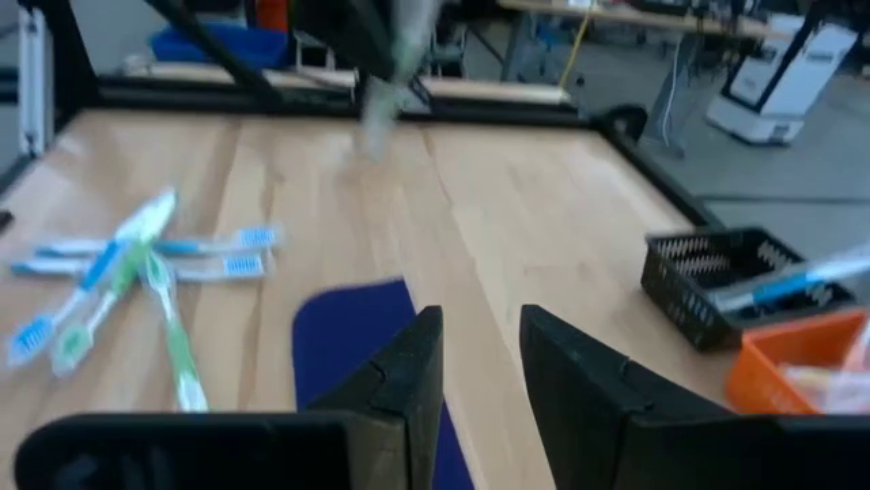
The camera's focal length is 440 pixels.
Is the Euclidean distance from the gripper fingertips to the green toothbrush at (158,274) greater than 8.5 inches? yes
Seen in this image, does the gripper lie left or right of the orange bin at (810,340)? left
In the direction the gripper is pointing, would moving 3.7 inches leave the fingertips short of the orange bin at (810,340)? yes
